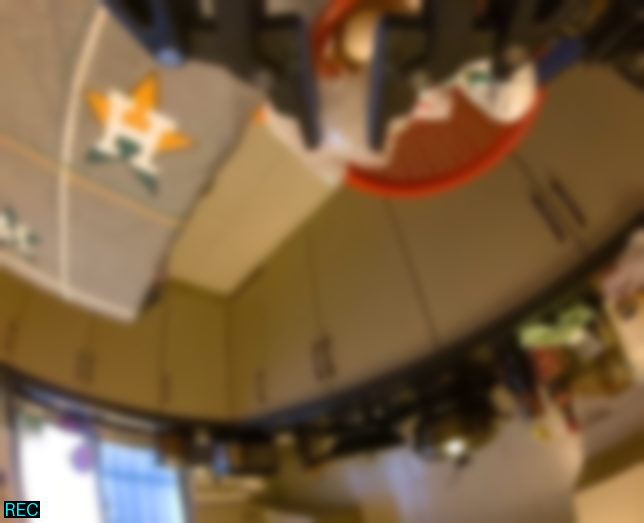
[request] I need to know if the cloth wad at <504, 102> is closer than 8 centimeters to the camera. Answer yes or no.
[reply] No.
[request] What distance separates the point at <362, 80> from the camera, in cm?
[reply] 10.7 centimeters, roughly.
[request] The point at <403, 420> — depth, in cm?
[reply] The depth is 120.1 centimeters.
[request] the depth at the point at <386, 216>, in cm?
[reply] Estimated at 93.3 centimeters.
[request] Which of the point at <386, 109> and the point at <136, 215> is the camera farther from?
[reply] The point at <136, 215> is more distant.
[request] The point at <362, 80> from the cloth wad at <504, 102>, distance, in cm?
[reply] roughly 11.5 centimeters
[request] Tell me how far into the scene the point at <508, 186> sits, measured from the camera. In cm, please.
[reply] The camera is 61.9 centimeters from the point at <508, 186>.
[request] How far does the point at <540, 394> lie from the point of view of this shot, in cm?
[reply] Roughly 61.8 centimeters.
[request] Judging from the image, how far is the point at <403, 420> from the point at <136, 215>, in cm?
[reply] Around 130.9 centimeters, point to point.
